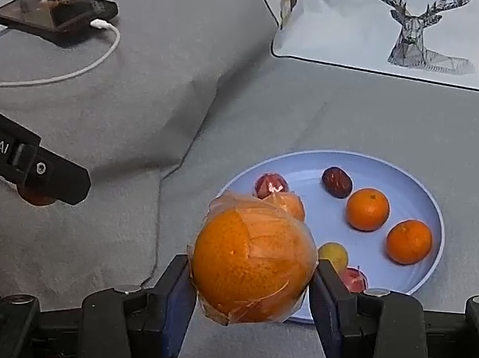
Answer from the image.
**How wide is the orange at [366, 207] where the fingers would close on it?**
3.7 cm

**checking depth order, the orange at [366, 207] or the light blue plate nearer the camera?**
The orange

